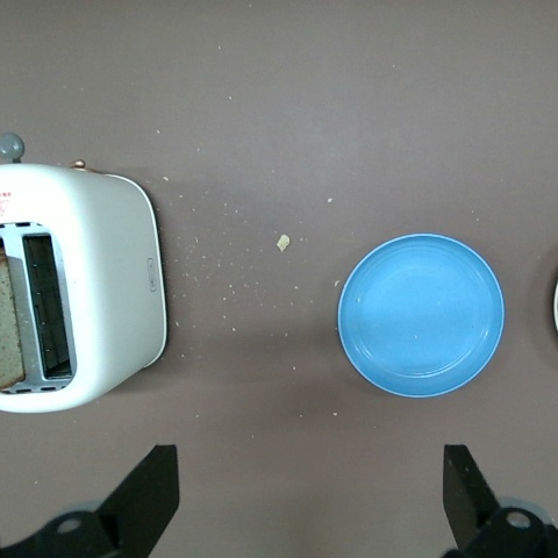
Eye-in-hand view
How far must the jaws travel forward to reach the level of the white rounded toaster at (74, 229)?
about 22.7 cm
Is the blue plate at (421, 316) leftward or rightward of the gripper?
right
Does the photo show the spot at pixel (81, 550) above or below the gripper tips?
below
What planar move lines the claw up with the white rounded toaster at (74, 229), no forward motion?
left 21.8 cm / up 8.9 cm
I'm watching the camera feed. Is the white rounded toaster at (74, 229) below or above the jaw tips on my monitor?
above
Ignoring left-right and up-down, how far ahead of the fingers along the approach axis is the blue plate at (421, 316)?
about 39.0 cm
